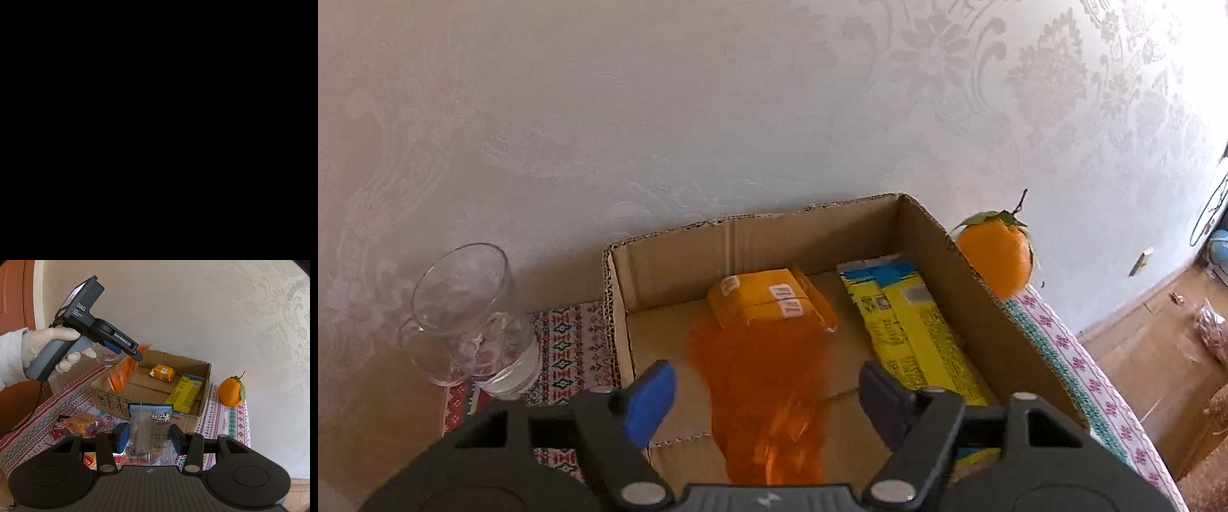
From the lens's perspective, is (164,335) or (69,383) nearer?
(164,335)

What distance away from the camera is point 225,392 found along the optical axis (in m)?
0.366

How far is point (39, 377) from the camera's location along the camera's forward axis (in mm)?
179

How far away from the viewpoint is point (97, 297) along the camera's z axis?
0.575ft

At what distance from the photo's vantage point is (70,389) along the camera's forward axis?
417mm

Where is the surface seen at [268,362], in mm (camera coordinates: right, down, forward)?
(376, -97, 338)

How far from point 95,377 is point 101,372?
0.041 meters

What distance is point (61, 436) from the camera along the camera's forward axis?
0.835 ft

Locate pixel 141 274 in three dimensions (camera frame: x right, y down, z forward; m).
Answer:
(-0.029, -0.391, 0.357)

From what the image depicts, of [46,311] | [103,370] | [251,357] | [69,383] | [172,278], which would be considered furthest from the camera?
[69,383]

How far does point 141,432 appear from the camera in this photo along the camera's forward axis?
5.32 inches

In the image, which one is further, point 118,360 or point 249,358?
point 118,360

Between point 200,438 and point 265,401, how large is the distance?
1.634 ft

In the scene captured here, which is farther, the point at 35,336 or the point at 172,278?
the point at 172,278

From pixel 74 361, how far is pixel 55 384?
0.920 metres

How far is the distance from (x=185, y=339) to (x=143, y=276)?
262 mm

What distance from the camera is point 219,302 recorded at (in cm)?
32.2

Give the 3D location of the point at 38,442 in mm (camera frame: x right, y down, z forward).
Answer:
(-262, 116, 248)

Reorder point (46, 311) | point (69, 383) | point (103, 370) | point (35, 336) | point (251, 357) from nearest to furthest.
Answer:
point (35, 336) → point (251, 357) → point (103, 370) → point (46, 311) → point (69, 383)

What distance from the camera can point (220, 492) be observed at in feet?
0.130

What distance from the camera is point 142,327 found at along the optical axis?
1.537 ft

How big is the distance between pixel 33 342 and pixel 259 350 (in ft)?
1.787

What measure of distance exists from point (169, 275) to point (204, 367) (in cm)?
31.7
